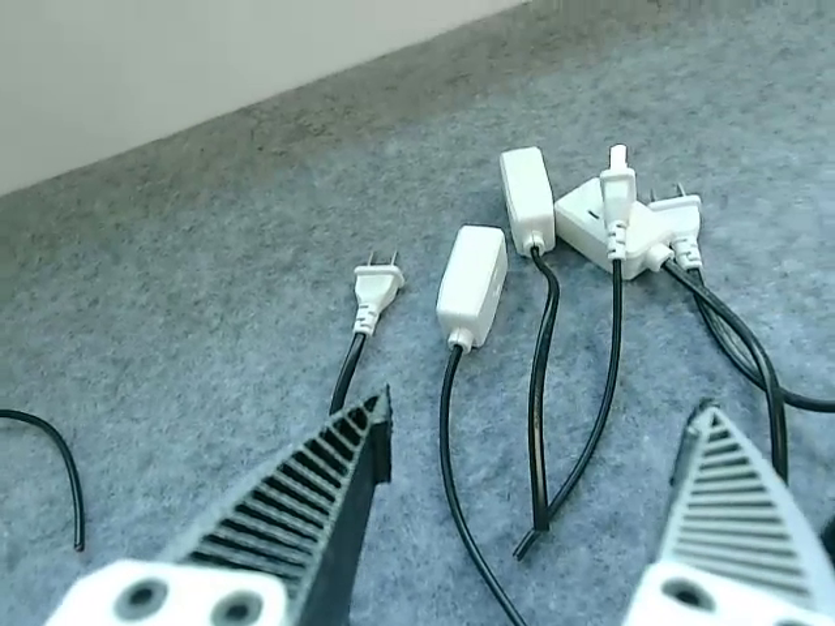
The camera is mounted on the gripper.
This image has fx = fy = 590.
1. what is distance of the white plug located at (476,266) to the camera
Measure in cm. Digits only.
25.0
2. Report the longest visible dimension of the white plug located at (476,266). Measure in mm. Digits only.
55
